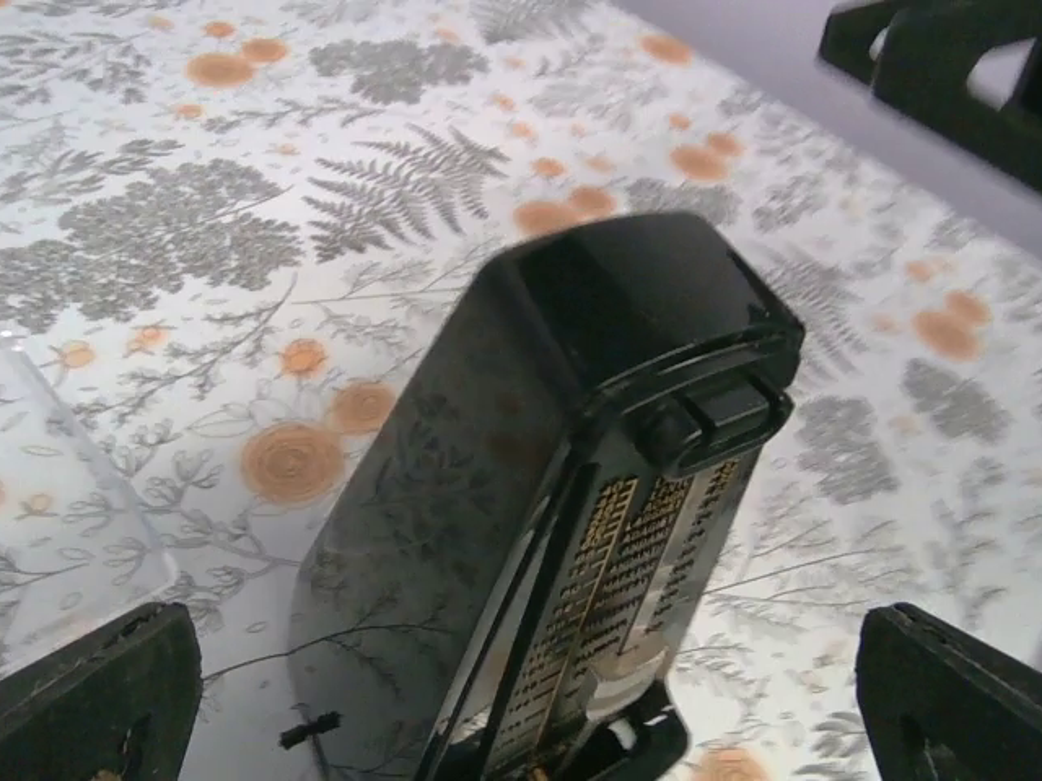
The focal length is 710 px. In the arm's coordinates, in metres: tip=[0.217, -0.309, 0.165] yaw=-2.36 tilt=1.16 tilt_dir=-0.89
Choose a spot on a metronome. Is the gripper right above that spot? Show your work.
Metronome: pixel (588, 472)
Spot straight below the gripper: (481, 725)
Error right in the picture ≈ 0.002 m
Error up in the picture ≈ 0.012 m
Picture right, in the arm's axes = (cos(yaw), sin(yaw)) = (cos(-2.36), sin(-2.36)) = (-0.710, -0.704)
Picture up, in the arm's axes = (-sin(yaw), cos(yaw)) = (0.704, -0.710)
Move = error right × picture right + error up × picture up = 0.002 × (-0.710, -0.704) + 0.012 × (0.704, -0.710) = (0.007, -0.010) m
New position = tip + move = (0.217, -0.309) + (0.007, -0.010) = (0.224, -0.319) m
Length of the move = √(0.007² + (-0.010)²) = 0.012 m
Lined up (within 0.02 m)? 0.012 < 0.02, so yes
